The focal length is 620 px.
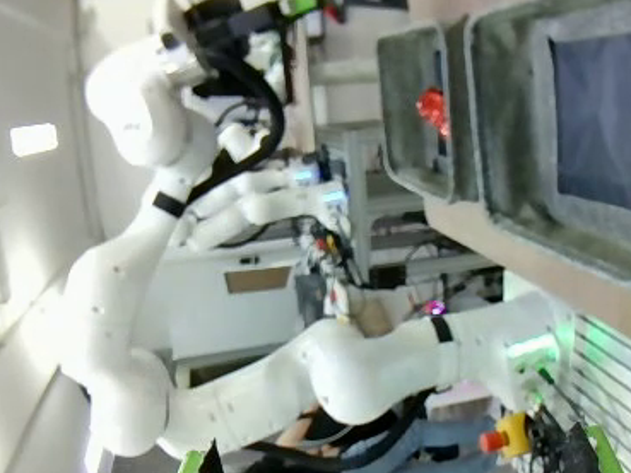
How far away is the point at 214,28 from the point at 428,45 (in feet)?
1.093

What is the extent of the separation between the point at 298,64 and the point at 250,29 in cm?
159.4

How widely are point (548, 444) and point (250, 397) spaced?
0.503 metres

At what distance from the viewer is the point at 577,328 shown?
86.3cm

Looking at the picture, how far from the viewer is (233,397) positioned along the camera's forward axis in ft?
2.748

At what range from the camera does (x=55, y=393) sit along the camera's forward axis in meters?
4.004

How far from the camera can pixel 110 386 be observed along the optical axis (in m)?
0.757

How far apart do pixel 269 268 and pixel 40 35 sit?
2.998 meters

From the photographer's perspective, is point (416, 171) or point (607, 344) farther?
point (416, 171)

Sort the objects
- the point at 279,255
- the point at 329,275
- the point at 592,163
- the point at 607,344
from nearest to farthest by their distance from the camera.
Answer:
1. the point at 592,163
2. the point at 607,344
3. the point at 329,275
4. the point at 279,255

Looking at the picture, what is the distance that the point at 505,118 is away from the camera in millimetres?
626

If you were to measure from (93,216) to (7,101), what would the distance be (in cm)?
237.0

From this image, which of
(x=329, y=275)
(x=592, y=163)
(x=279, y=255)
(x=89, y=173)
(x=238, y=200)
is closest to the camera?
(x=592, y=163)

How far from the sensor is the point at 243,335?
20.099 feet

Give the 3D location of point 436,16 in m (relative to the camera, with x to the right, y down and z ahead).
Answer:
(0.179, -0.339, 0.905)

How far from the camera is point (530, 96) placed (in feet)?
2.048

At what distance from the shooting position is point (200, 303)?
19.516 feet

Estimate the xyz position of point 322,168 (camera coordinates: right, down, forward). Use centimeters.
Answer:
(2.5, -27.0, 246.8)

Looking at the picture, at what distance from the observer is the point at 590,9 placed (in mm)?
494

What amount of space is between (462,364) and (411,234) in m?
1.728

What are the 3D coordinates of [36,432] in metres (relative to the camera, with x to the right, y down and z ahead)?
(-1.763, 1.181, 3.513)

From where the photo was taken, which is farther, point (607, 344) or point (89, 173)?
point (89, 173)

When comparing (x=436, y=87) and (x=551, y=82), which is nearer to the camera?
(x=551, y=82)
